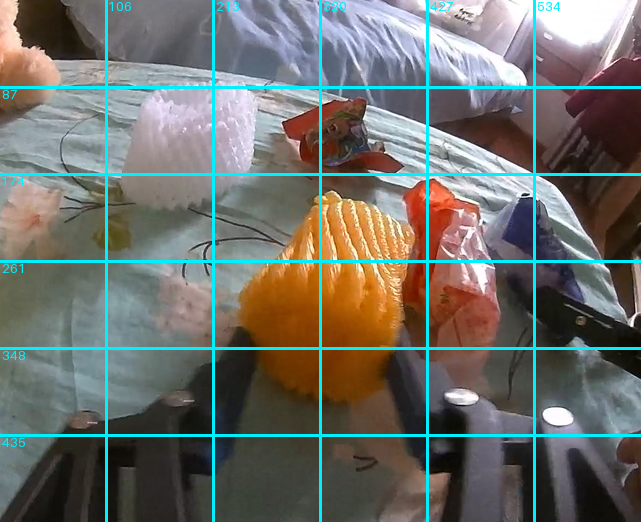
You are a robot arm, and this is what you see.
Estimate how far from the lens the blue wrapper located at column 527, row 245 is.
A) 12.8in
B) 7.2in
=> B
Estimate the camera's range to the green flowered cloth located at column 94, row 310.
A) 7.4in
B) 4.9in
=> B
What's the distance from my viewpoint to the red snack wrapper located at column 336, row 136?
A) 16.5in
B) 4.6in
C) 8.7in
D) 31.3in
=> C
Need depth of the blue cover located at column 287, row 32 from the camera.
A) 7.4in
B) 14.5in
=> B
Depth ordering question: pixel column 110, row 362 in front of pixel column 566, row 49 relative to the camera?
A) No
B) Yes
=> B
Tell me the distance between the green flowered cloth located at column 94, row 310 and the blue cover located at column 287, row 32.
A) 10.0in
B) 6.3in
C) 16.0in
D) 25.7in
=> C
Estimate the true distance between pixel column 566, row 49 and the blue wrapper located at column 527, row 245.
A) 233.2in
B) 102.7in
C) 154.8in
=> B
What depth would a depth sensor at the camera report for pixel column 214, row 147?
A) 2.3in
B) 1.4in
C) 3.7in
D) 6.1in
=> D
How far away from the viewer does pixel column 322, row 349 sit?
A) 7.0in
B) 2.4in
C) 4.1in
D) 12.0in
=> C
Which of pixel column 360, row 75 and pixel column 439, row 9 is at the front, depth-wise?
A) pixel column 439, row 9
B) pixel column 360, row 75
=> B
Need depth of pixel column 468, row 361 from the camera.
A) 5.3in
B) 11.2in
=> A
